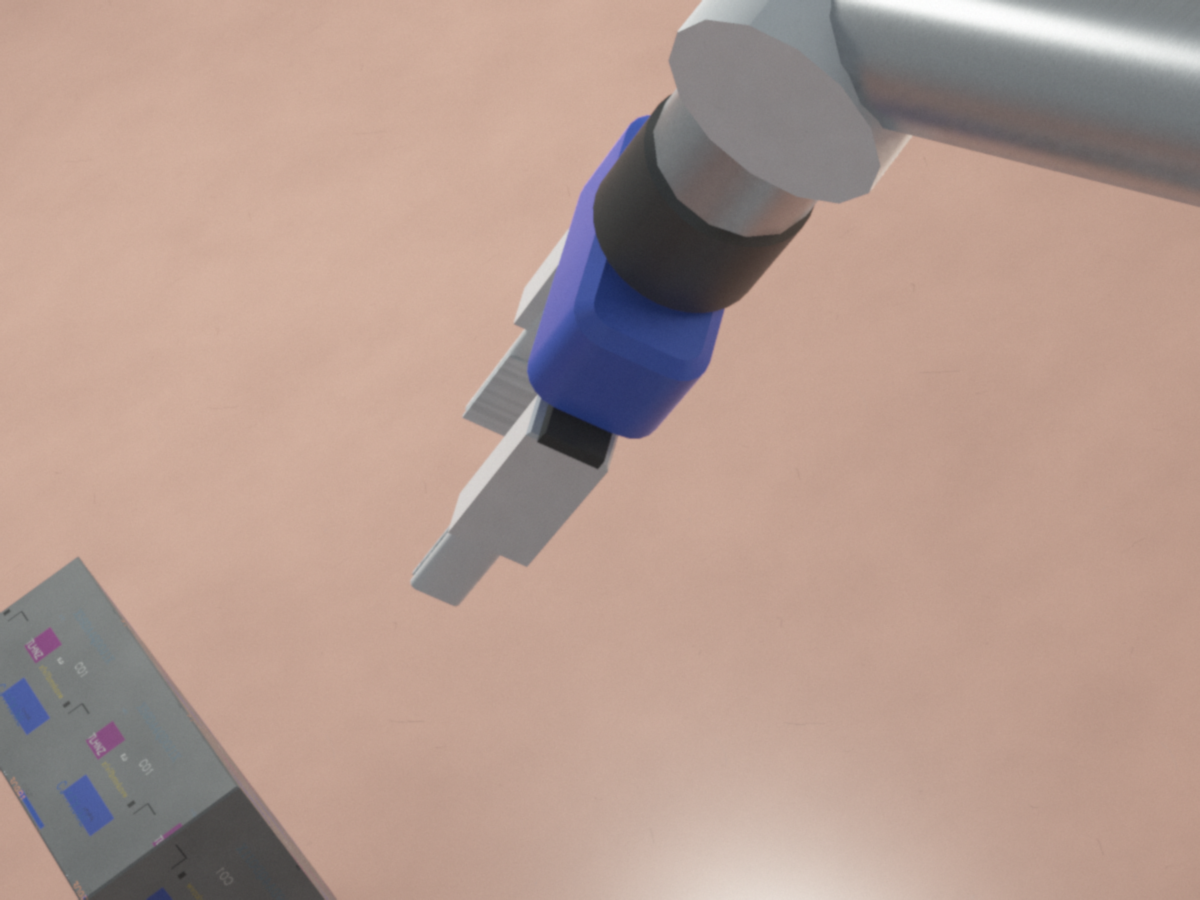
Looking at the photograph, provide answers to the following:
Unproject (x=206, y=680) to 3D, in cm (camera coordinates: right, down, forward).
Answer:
(-16.8, 9.8, 157.7)

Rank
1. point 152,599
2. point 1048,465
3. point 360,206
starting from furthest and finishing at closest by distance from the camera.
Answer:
point 360,206, point 152,599, point 1048,465

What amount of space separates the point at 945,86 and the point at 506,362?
32.2 cm

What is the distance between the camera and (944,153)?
5.298 feet

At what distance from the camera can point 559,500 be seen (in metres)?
1.11

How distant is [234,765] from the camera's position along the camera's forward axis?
1367 millimetres

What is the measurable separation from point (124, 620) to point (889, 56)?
48.1cm

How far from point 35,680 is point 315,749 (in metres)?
0.24

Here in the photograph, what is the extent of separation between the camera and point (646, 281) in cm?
105.2

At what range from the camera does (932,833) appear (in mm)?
1342

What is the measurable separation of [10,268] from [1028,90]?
1.07 meters

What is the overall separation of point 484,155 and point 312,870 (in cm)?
48.5

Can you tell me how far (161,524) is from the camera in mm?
1667

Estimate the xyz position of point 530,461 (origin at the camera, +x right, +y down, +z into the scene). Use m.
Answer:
(-0.021, 0.003, 1.097)

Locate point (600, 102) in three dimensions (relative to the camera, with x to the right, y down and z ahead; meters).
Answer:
(0.000, -0.164, 1.752)

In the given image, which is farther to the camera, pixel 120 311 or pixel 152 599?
pixel 120 311

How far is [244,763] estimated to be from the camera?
1529 mm

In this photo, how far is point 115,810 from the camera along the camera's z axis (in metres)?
1.22

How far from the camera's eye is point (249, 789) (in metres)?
1.32

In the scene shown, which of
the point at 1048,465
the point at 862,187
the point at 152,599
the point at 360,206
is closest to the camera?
the point at 862,187

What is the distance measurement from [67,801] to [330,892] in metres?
0.20
